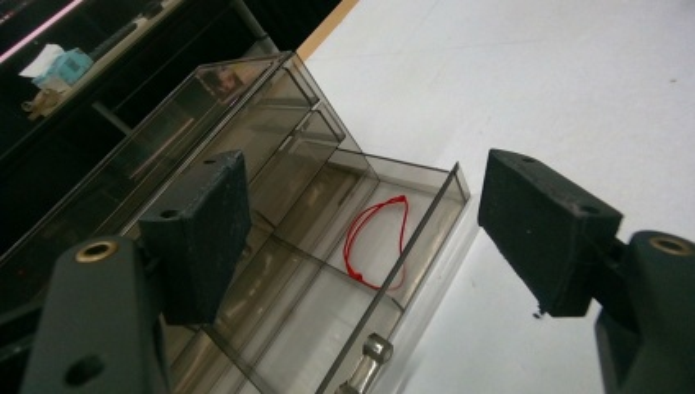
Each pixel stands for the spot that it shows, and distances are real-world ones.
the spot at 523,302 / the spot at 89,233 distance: 28.0 centimetres
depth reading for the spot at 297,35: 201.3 centimetres
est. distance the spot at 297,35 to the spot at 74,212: 199.9 centimetres
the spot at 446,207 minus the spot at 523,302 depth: 3.7 centimetres
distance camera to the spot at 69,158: 134.2 centimetres
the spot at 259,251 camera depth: 21.3 centimetres
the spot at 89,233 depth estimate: 25.1 centimetres
